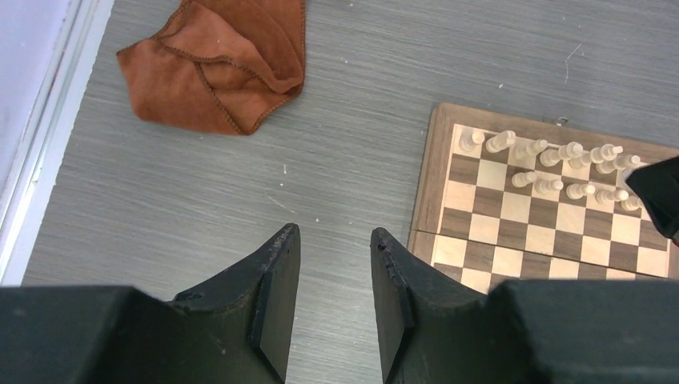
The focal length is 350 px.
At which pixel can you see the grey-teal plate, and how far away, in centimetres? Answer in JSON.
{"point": null, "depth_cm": null}
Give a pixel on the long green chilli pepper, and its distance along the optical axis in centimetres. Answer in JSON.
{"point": null, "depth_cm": null}
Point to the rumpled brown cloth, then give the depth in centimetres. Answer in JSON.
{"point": [220, 68], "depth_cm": 34.9}
